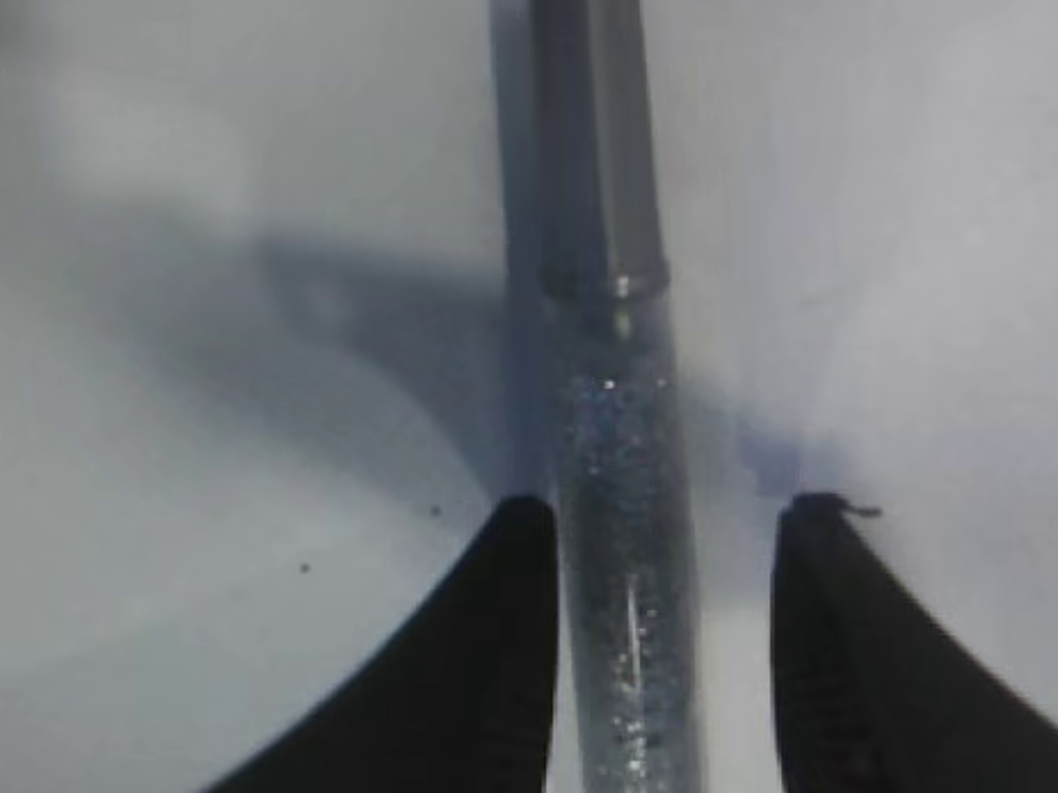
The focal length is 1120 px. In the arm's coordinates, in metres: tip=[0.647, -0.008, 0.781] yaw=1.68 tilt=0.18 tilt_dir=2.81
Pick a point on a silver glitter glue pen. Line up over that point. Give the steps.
Silver glitter glue pen: pixel (613, 458)
Going straight down, the gripper lands at: (664, 556)
Offset right in the image ≈ -0.006 m
Offset up in the image ≈ 0.012 m
Image right, in the arm's axes = (cos(yaw), sin(yaw)) = (cos(1.68), sin(1.68)) = (-0.109, 0.994)
Image up, in the arm's axes = (-sin(yaw), cos(yaw)) = (-0.994, -0.109)
Move = offset right × image right + offset up × image up = -0.006 × (-0.109, 0.994) + 0.012 × (-0.994, -0.109) = (-0.011, -0.007) m
New position = tip + move = (0.647, -0.008) + (-0.011, -0.007) = (0.636, -0.015) m
Length of the move = √((-0.011)² + (-0.007)²) = 0.013 m
Lined up before moving (within 0.02 m)? 0.013 < 0.02, so yes
